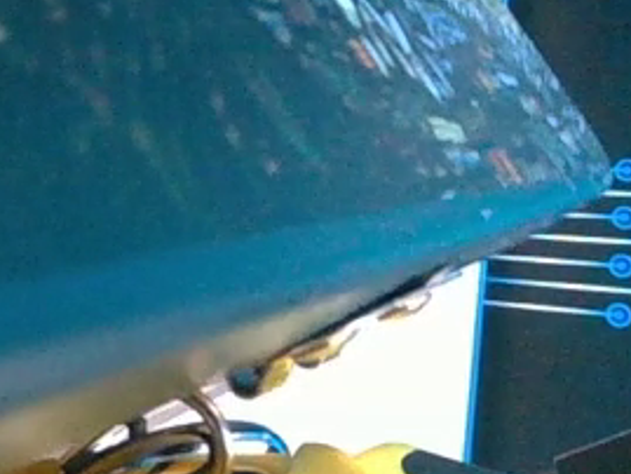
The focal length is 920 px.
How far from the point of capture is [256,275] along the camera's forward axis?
0.064m

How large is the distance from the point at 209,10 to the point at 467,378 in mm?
633

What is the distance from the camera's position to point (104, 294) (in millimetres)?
52

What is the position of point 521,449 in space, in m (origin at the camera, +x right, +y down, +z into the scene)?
(0.151, 0.158, 0.730)

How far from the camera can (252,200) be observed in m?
0.066

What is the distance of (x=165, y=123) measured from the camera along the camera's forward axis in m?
0.061

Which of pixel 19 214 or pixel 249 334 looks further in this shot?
pixel 249 334

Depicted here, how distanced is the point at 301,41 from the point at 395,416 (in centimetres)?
45.9

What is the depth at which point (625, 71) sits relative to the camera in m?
0.753

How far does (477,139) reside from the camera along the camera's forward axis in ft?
0.350

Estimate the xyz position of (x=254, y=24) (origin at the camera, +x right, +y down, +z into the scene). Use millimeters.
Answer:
(-5, -18, 77)

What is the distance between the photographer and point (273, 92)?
7.4 cm

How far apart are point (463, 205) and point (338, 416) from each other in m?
0.355

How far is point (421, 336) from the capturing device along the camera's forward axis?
0.561 metres

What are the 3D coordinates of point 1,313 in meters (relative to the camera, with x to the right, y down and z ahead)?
(-0.016, 0.004, 0.046)

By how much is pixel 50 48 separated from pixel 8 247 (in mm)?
14

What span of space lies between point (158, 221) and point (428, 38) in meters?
0.061

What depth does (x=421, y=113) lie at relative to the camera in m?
0.097
